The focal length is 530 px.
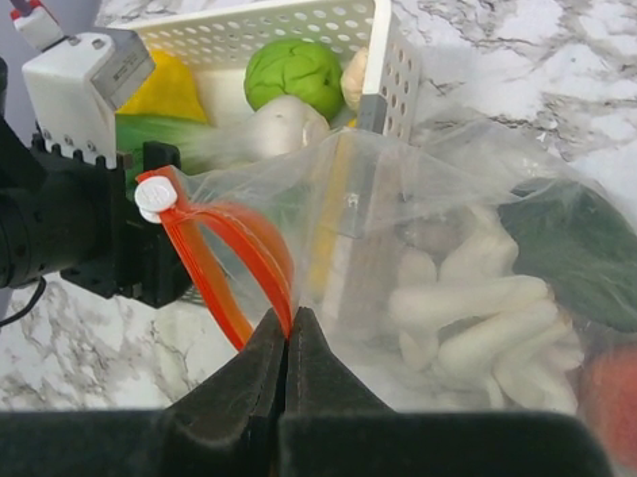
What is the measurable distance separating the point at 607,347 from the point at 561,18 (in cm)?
20.1

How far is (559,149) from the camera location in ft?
1.047

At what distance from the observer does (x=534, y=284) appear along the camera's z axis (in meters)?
0.237

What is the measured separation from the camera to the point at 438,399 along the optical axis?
26.0cm

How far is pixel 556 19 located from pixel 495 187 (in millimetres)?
114

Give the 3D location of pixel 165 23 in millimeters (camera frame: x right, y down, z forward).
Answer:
(-118, -165, 409)

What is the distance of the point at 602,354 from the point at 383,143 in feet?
0.506

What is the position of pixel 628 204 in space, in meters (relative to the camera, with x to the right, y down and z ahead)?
(0.173, -0.019, 0.296)

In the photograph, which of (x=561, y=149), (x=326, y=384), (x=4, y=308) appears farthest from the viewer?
(x=4, y=308)

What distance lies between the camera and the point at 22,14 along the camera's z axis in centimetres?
27.3

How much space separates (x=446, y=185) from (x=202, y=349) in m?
0.262

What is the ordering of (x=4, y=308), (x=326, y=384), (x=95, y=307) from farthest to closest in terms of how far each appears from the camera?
(x=4, y=308), (x=95, y=307), (x=326, y=384)

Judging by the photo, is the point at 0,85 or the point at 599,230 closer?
the point at 0,85

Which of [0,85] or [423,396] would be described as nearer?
[0,85]

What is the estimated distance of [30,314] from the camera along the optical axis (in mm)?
604

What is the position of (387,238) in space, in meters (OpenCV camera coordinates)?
(0.037, 0.000, 0.286)

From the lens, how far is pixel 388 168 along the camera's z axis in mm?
287

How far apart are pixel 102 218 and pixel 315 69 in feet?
0.543

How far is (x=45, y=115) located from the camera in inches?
11.42

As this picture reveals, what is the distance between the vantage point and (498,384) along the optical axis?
24.9 cm

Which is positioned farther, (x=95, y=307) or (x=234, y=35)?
(x=95, y=307)

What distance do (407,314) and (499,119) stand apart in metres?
0.156

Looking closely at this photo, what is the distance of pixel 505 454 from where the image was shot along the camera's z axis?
32mm
